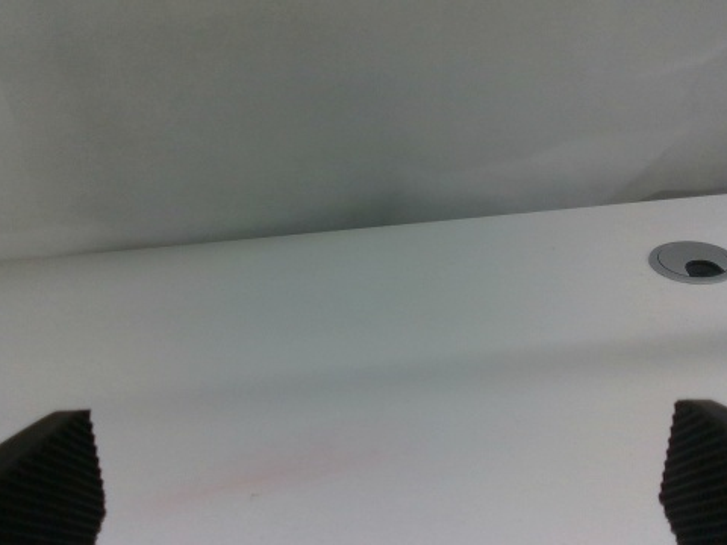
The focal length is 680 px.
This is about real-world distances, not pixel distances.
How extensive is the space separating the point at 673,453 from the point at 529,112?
0.484m

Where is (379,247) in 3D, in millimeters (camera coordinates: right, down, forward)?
(13, -20, 547)

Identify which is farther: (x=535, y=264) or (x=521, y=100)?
(x=521, y=100)

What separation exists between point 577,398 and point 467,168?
0.871 ft

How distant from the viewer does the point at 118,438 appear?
1.262 ft

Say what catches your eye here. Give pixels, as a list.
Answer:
- round grey cable grommet (692,262)

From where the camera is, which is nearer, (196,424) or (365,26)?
(196,424)

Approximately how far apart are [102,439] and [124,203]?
255 mm

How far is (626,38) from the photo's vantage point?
21.40 inches

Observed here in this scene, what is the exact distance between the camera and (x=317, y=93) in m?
0.545

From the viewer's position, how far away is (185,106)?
54.3 cm

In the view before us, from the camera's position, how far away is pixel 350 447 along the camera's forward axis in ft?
1.180

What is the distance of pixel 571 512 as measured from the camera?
0.313 meters

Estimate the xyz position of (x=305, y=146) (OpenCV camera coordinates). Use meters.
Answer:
(-0.048, -0.105, 0.567)

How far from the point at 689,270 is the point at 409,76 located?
251mm

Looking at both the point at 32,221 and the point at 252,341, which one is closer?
the point at 252,341

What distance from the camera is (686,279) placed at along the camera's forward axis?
18.20 inches

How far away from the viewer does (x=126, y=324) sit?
487 mm
